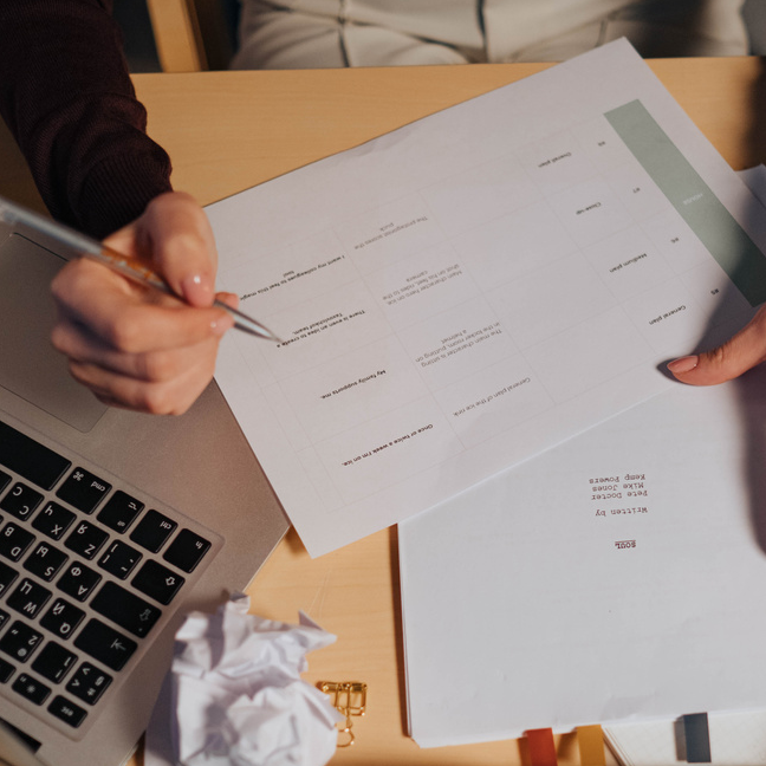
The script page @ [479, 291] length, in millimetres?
Approximately 304 millimetres.
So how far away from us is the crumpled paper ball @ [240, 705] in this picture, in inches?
Somewhere near 16.6 inches.
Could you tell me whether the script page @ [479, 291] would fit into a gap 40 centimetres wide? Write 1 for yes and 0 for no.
1
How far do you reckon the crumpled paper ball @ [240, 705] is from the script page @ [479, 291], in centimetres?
My estimate is 25.5 centimetres.
